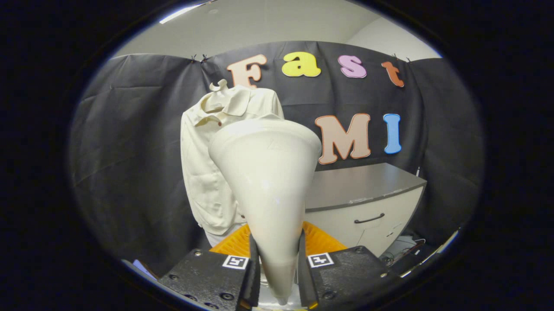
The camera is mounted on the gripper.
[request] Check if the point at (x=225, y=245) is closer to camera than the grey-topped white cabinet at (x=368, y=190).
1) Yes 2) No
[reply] 1) Yes
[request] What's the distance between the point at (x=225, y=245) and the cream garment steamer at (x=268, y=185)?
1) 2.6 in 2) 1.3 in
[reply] 1) 2.6 in
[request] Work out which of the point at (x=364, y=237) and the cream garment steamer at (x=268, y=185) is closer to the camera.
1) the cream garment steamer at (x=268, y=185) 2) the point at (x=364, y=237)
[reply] 1) the cream garment steamer at (x=268, y=185)
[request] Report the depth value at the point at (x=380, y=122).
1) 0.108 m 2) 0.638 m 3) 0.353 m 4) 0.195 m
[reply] 2) 0.638 m
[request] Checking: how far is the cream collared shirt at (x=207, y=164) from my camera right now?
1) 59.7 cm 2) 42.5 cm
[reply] 2) 42.5 cm
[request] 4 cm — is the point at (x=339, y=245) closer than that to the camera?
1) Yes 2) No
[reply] 2) No
